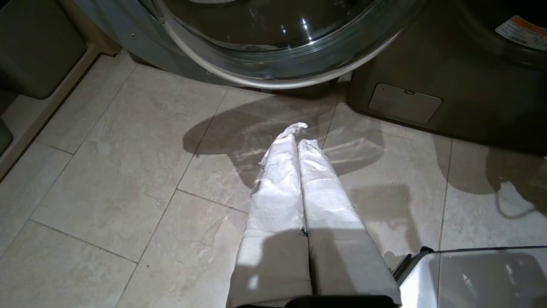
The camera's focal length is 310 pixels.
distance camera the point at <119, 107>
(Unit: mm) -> Depth: 953 mm.
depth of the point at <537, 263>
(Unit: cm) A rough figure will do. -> I'd say 48 cm.
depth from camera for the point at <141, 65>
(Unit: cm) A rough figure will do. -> Its depth is about 103 cm.
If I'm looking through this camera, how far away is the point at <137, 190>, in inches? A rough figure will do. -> About 32 in.
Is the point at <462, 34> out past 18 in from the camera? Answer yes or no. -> yes
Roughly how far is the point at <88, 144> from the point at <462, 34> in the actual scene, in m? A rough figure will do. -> They're about 0.97 m apart.
